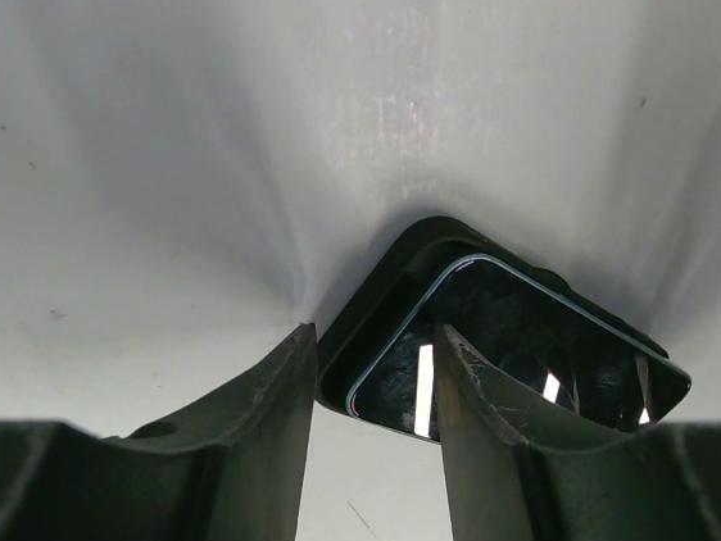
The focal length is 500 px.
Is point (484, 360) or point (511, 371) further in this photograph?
point (511, 371)

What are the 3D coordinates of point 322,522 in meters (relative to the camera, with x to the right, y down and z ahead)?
(-0.016, 0.108, 0.214)

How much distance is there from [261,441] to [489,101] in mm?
106

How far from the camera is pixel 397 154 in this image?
13.7cm

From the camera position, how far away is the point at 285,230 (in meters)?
0.140

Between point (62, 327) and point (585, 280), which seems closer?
point (62, 327)

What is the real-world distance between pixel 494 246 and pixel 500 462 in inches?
3.56

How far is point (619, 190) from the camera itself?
165 mm

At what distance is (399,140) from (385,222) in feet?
0.080

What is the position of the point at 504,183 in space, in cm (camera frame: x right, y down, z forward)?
(4.4, -2.7, 15.1)

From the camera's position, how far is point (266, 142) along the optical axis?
126 mm

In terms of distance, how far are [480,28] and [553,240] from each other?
0.248 ft

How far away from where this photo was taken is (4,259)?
12.4 centimetres

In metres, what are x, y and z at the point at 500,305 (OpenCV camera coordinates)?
(0.044, 0.011, 0.157)

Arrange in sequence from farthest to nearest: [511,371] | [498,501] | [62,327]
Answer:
1. [511,371]
2. [62,327]
3. [498,501]

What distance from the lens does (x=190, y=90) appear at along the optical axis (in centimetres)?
11.5

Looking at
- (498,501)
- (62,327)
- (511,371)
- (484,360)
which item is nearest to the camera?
(498,501)

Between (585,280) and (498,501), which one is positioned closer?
(498,501)

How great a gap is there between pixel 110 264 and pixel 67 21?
5.7cm

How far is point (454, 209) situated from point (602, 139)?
5.2 centimetres

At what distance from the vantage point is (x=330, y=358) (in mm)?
156

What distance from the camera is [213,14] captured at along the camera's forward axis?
10.9 centimetres

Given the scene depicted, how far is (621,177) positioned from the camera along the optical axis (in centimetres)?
16.2
